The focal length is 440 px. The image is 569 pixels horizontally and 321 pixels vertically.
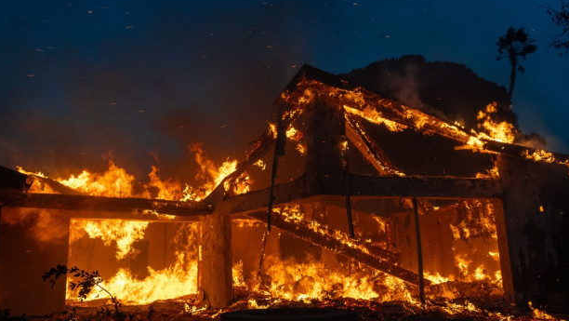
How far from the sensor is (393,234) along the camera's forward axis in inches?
699

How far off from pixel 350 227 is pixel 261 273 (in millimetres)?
10311

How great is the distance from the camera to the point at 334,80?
972cm

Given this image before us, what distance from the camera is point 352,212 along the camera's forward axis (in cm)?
1716

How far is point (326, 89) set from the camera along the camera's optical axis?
391 inches

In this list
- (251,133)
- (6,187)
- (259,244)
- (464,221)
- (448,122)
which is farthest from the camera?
(251,133)

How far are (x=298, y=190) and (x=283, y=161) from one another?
12547mm

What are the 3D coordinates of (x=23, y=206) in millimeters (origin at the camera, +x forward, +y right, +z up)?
(10795, -6461, -1127)

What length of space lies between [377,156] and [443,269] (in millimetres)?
6498

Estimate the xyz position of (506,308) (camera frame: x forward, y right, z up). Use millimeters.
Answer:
(10851, 5541, -3691)

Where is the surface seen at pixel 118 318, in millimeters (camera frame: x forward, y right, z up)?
(6254, -2383, -2270)

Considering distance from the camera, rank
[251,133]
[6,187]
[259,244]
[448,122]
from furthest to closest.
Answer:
[251,133]
[259,244]
[448,122]
[6,187]

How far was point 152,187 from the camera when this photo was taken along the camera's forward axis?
2447cm

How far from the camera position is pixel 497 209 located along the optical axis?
38.1ft

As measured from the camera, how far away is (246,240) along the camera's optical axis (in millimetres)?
19860

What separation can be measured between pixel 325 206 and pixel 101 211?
8.93m

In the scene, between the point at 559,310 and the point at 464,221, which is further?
the point at 464,221

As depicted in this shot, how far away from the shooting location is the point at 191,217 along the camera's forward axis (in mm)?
14138

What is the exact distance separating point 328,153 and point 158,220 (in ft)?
22.4

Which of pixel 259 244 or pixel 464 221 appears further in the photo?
pixel 259 244

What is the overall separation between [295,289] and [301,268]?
3363 mm

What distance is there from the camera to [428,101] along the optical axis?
29.6m
